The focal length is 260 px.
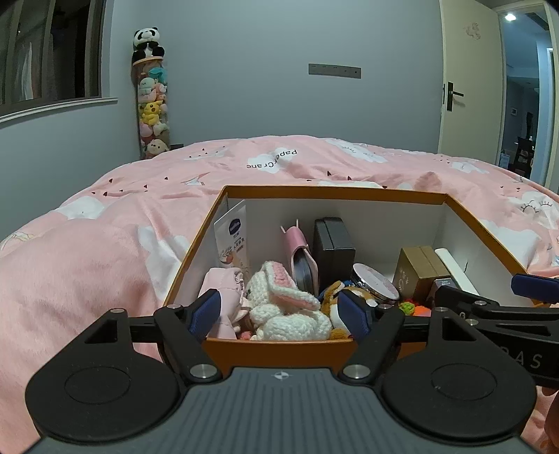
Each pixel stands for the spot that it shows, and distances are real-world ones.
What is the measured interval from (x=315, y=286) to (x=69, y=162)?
1669 mm

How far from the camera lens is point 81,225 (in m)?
0.223

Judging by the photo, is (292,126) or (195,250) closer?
(195,250)

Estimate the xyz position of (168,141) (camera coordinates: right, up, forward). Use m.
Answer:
(-0.984, 0.798, 2.031)

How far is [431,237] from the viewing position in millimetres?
338

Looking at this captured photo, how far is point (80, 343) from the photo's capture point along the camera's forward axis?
59mm

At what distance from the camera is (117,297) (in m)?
0.178

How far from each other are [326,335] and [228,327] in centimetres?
7.7

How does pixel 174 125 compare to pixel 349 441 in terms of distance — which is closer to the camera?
pixel 349 441

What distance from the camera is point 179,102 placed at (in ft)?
6.325

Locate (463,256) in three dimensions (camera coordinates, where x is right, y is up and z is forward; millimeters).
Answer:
(225, -29, 264)

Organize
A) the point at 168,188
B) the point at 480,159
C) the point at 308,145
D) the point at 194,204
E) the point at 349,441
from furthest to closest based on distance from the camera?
the point at 480,159
the point at 308,145
the point at 168,188
the point at 194,204
the point at 349,441

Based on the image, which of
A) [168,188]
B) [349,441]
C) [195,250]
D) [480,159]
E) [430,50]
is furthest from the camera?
[480,159]

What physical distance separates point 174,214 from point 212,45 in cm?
205.1

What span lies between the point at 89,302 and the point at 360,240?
0.316 metres

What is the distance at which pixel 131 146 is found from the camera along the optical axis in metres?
1.828

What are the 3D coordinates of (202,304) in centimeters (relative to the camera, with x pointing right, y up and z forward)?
(-3.8, -3.4, 11.9)

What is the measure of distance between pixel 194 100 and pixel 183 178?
1649mm

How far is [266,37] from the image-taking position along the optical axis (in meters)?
1.675

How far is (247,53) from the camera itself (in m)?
1.742

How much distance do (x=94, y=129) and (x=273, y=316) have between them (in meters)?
1.879

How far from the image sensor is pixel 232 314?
0.589 ft

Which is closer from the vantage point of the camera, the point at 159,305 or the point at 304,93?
the point at 159,305
